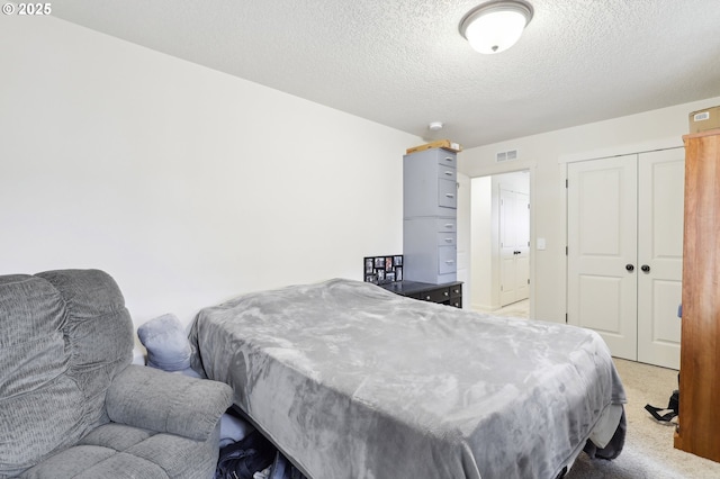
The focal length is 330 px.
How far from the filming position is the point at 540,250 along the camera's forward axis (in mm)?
3875

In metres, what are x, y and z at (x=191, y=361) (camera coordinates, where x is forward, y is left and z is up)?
(2.02, 1.04, -0.75)

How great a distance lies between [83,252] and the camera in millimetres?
1862

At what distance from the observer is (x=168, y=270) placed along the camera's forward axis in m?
2.15

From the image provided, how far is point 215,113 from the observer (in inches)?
92.8

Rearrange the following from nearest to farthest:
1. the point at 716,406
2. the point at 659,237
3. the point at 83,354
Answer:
the point at 83,354 → the point at 716,406 → the point at 659,237

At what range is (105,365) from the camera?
1.48 m

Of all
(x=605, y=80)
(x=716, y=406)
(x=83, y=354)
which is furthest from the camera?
(x=605, y=80)

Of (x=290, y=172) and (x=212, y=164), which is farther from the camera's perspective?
(x=290, y=172)

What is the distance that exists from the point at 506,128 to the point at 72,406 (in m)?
4.08

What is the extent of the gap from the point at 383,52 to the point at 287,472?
2.42m

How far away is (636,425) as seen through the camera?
2164 millimetres

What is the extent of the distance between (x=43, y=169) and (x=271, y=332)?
59.2 inches

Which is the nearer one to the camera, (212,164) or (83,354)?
(83,354)

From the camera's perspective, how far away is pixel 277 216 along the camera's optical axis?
269 centimetres

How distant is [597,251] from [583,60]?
7.00 ft

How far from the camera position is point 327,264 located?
9.91 ft

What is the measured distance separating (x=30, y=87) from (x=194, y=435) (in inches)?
77.2

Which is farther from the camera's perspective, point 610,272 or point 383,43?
point 610,272

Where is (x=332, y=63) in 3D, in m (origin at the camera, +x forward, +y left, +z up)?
(2.26, 0.19, 1.22)

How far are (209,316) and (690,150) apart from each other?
3.02m

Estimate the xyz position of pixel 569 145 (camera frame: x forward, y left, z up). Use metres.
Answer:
(3.63, -2.32, 1.04)

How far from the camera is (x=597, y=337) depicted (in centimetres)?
171
